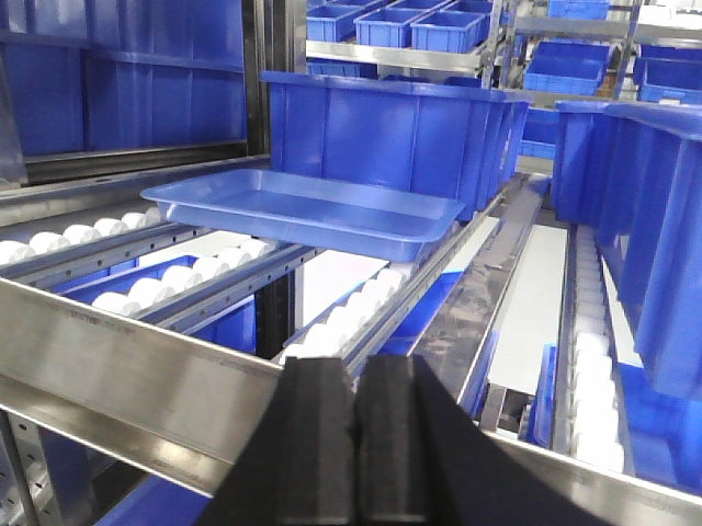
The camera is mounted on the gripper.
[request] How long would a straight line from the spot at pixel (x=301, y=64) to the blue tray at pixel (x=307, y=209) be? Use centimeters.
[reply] Just about 39.1 centimeters.
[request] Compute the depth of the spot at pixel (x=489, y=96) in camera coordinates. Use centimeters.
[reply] I'd say 66.6 centimeters.
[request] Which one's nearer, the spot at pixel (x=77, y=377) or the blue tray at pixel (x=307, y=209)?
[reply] The spot at pixel (x=77, y=377) is the nearer one.
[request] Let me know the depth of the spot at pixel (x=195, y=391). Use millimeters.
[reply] Its depth is about 310 millimeters.
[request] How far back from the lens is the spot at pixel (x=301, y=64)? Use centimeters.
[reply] Approximately 97.1 centimeters.
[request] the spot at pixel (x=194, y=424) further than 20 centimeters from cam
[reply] yes
